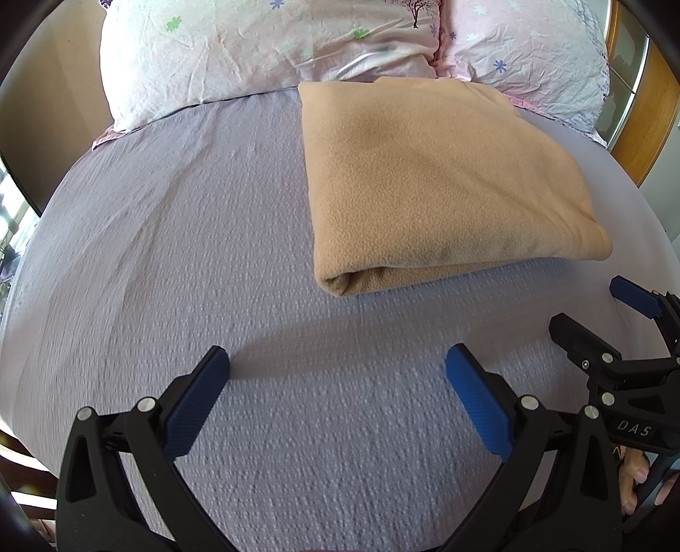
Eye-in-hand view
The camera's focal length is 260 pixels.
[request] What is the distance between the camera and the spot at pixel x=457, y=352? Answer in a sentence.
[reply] The camera is separated from the spot at pixel x=457, y=352 by 0.100 m.
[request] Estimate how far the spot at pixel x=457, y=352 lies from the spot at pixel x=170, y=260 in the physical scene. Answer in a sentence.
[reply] Measured in 3D, the distance from the spot at pixel x=170, y=260 to the spot at pixel x=457, y=352 is 0.171 m.
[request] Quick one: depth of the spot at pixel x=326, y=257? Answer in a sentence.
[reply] The distance from the camera to the spot at pixel x=326, y=257 is 0.112 m.
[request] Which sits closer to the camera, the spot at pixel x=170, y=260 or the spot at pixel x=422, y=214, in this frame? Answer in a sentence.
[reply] Between the spot at pixel x=170, y=260 and the spot at pixel x=422, y=214, the one more in the foreground is the spot at pixel x=422, y=214.
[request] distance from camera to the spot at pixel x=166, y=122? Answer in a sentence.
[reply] The depth of the spot at pixel x=166, y=122 is 0.259 m.
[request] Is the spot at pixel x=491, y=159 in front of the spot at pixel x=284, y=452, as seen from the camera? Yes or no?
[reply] no
